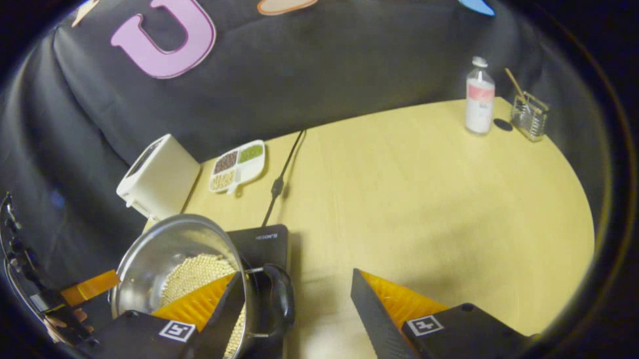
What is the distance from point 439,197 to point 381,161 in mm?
137

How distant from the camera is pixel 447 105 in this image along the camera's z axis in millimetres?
466

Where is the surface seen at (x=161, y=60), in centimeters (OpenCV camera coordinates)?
(-34.6, -32.5, 30.5)

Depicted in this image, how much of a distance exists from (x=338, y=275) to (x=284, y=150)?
1.164 feet

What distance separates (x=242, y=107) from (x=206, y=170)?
0.238 metres

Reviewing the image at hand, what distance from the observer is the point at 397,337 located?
0.062 m

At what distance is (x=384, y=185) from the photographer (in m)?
0.347

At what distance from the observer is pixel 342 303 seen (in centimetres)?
22.4

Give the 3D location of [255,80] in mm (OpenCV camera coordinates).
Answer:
(-136, -255, 410)

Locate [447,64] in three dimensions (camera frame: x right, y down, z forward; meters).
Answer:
(0.332, -0.328, 0.378)

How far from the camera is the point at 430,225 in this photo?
0.881 feet

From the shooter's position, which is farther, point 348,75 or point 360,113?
point 360,113

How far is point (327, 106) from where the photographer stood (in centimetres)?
49.0

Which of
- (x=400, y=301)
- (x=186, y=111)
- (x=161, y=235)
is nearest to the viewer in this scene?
(x=400, y=301)

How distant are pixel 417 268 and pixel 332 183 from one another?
22.2 cm

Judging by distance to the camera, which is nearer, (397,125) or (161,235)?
(161,235)

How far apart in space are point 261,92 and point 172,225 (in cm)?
37.4

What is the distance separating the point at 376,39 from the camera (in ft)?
1.143

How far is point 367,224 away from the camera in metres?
0.303

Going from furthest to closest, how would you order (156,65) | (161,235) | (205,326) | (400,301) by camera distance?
(156,65) > (161,235) > (400,301) > (205,326)

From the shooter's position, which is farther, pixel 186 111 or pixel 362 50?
pixel 186 111

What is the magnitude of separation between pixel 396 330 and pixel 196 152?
64.6cm

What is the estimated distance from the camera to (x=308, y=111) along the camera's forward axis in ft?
1.626
